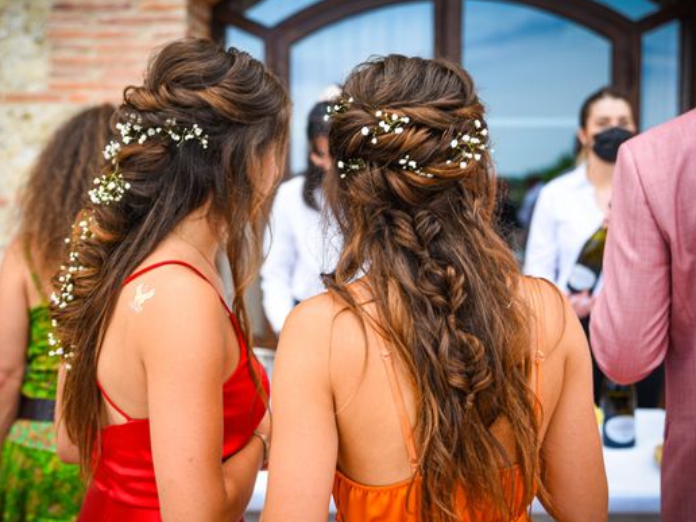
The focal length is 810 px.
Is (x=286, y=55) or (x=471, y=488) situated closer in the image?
(x=471, y=488)

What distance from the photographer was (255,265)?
1723 mm

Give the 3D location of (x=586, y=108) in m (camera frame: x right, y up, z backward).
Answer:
(1.14, 0.73, -3.91)

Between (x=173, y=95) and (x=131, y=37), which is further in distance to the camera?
(x=131, y=37)

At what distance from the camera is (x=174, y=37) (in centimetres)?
512

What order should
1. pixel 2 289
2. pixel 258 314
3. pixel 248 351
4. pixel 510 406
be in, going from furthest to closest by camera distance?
1. pixel 258 314
2. pixel 2 289
3. pixel 248 351
4. pixel 510 406

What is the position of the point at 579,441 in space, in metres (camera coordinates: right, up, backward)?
(0.40, -0.31, -1.40)

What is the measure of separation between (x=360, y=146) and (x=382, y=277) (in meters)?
0.22

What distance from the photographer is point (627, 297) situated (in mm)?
1648

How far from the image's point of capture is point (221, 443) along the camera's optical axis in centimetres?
142

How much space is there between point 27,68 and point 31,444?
12.0 feet

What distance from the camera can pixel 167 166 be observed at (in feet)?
5.06

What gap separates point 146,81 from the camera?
158cm

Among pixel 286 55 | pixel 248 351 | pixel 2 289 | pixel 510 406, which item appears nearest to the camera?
pixel 510 406

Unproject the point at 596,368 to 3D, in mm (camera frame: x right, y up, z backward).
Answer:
(1012, -439, -3315)

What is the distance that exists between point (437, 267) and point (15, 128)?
4692mm

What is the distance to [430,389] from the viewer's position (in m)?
1.27

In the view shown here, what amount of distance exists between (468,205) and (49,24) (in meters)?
4.60

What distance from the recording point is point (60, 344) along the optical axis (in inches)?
66.2

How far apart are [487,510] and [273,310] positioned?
239 centimetres

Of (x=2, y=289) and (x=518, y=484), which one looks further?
(x=2, y=289)

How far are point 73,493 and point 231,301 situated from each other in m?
0.78

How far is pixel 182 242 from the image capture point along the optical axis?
60.0 inches
